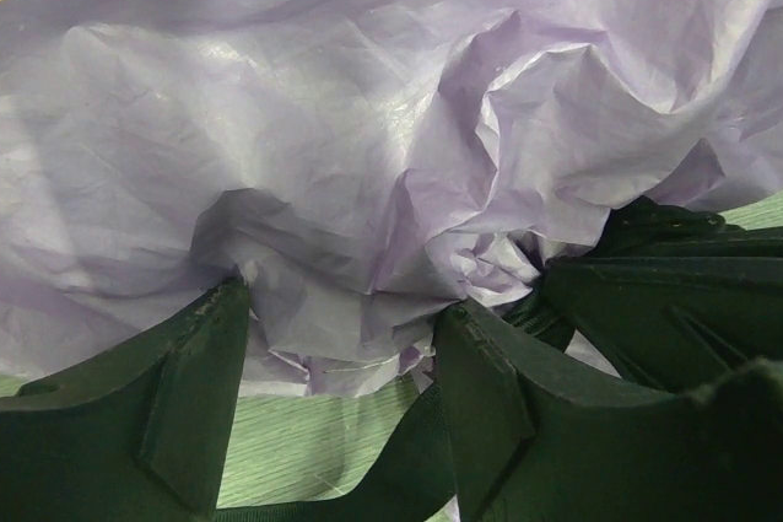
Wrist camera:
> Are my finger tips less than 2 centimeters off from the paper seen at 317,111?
Nope.
